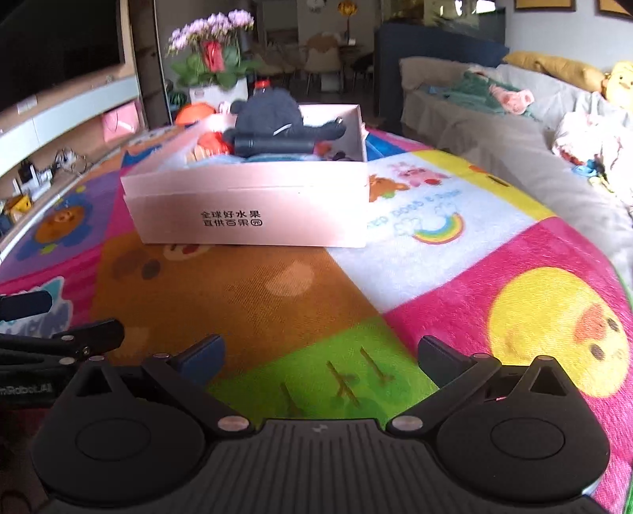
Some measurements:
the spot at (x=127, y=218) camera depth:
0.283 m
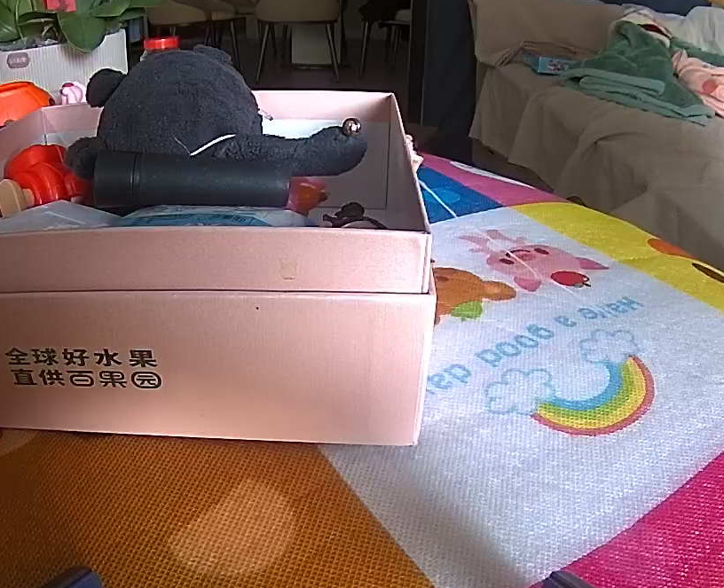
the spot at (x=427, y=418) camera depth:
0.207 m
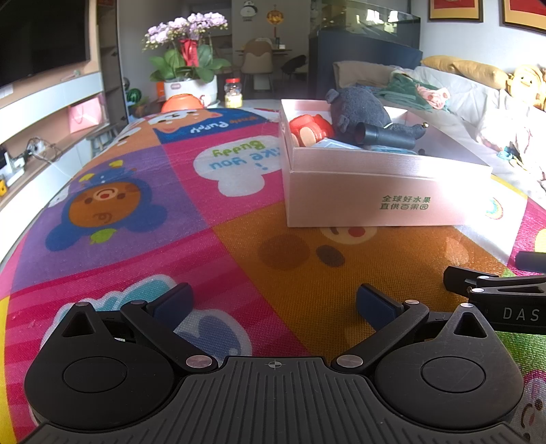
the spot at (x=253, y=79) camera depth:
3.543 m
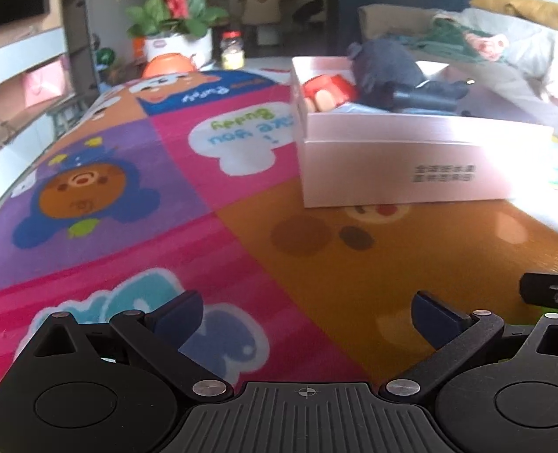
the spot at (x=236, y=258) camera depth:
0.193 m
